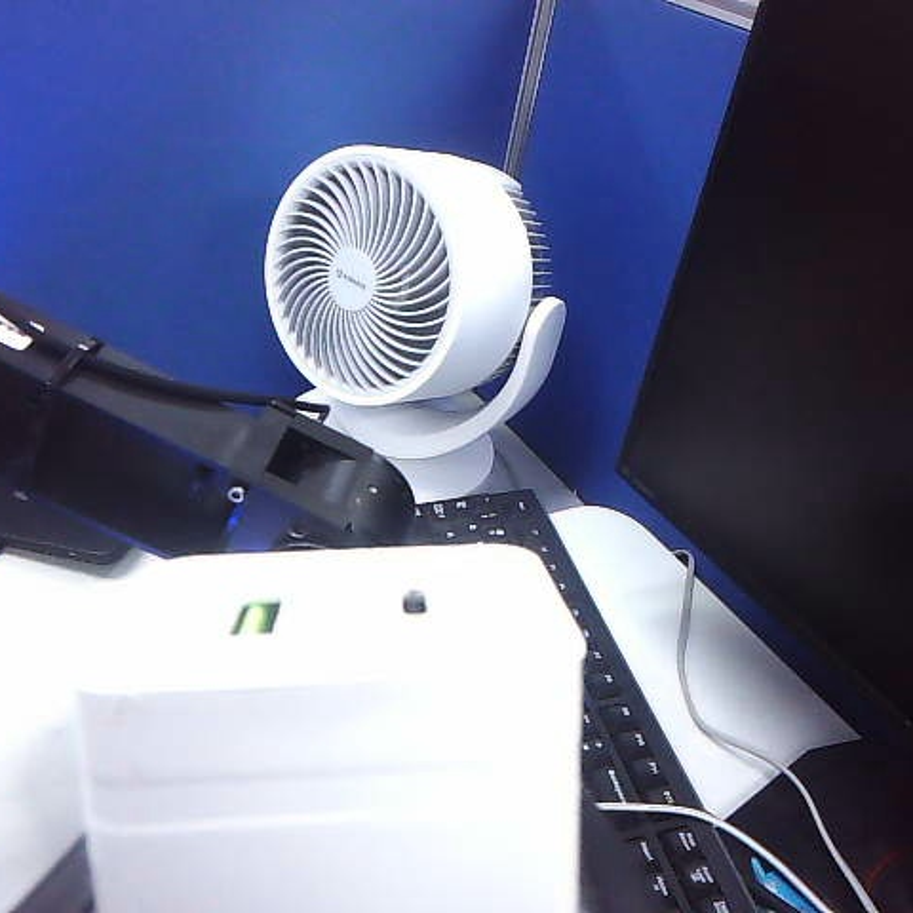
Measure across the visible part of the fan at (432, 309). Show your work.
True span ≈ 25.1 cm
Endpoints: (289, 188), (531, 394)
Span in pixels = sqrt((531 - 289)^2 + (394 - 188)^2) = 318 px
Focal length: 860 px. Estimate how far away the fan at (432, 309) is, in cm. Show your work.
Distance = focal length * true span / span in pixels = 860 * 25.1 / 318 = 67.9 cm
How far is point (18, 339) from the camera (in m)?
0.273
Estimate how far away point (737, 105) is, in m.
0.440
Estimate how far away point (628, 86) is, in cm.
71.1
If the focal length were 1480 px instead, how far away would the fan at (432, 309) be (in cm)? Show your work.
Distance = focal length * true span / span in pixels = 1480 * 25.1 / 318 = 116.8 cm
